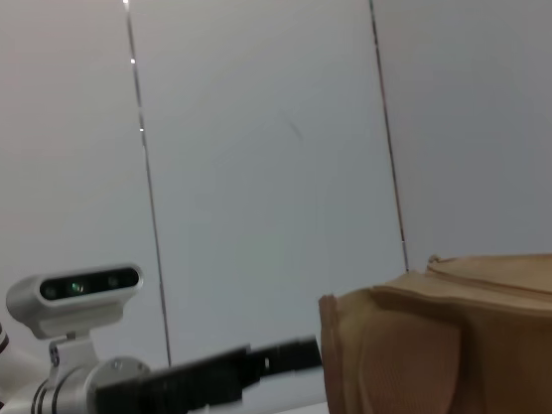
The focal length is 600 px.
**How far from the camera would you say the spot at pixel [116, 77] is? I need it in mm.**
About 864 millimeters.

**Please report the distance between the lens and the spot at pixel [351, 282]. I need it in mm.**
About 951 millimeters.

**How far apart, point to point, are the spot at pixel [116, 77] and the spot at pixel [353, 208]? I need it in mm.**
About 410 millimeters.

**What's the distance to the spot at pixel [253, 150] from the camera position? I need it in mm.**
About 919 millimeters.

**Camera-to-spot at pixel [307, 326] range? I need it in mm.**
About 920 millimeters.

**I'm trying to figure out if the spot at pixel [353, 208] or the spot at pixel [43, 115] is closer to the camera. Which?**
The spot at pixel [43, 115].

**Depth to the spot at pixel [443, 117], please. I need it in mm.**
About 905 millimeters.

**I need the actual distance from the spot at pixel [253, 150] to the spot at pixel [43, 115], not the on-screen one. I need it in mm.**
About 298 millimeters.

